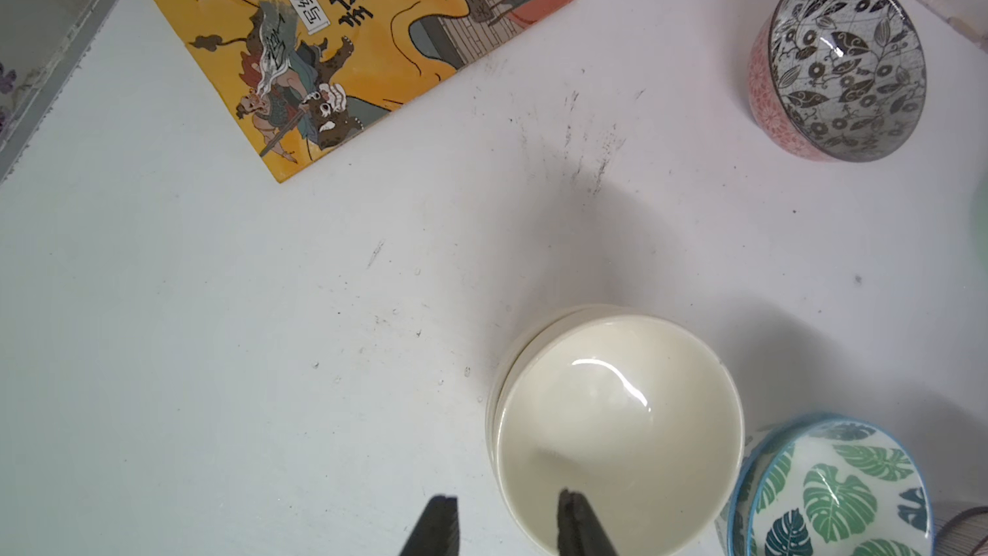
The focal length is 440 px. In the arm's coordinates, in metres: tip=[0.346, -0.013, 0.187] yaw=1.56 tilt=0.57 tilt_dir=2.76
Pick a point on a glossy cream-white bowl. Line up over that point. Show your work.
Glossy cream-white bowl: pixel (618, 428)
Spot straight below the gripper: (444, 373)
Gap right in the picture ≈ 0.092 m
Gap up in the picture ≈ -0.025 m
Picture right, in the arm's axes = (cos(yaw), sin(yaw)) = (cos(1.56), sin(1.56)) = (0.011, 1.000)
Picture up, in the arm's axes = (-sin(yaw), cos(yaw)) = (-1.000, 0.011)
Move = gap right × picture right + gap up × picture up = 0.092 × (0.011, 1.000) + (-0.025) × (-1.000, 0.011) = (0.026, 0.092) m
Target = tip + move = (0.346, -0.013) + (0.026, 0.092) = (0.372, 0.079) m
Length of the move = √(0.026² + 0.092²) = 0.096 m
Lined up before moving (within 0.02 m)? 0.096 ≥ 0.02, so no
